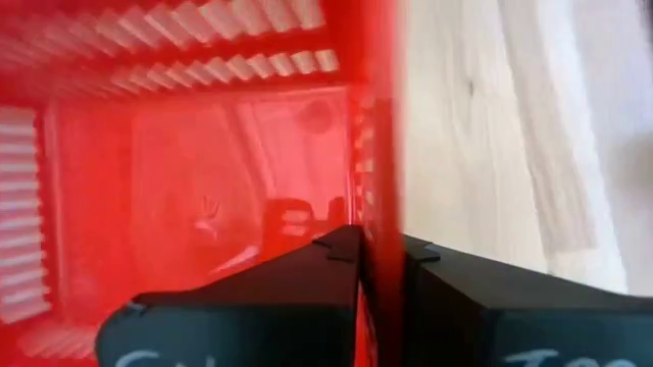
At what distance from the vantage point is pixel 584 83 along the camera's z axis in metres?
0.265

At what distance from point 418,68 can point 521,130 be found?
0.324 feet

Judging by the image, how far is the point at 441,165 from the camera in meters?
0.272

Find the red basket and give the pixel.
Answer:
(377,173)

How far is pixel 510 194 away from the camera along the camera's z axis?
26.3 centimetres

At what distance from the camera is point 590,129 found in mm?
261

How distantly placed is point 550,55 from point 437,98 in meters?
0.098

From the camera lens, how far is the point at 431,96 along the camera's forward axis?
0.917ft

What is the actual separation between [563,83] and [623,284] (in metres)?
0.162

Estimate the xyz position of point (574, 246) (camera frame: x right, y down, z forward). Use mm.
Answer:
(190, 46, 253)

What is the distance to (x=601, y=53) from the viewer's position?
26.5 cm

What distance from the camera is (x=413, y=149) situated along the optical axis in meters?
0.276

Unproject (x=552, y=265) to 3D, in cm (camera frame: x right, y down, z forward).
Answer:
(17.2, 6.1, 25.2)

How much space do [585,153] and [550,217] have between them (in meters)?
0.059

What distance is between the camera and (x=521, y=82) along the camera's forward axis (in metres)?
0.271
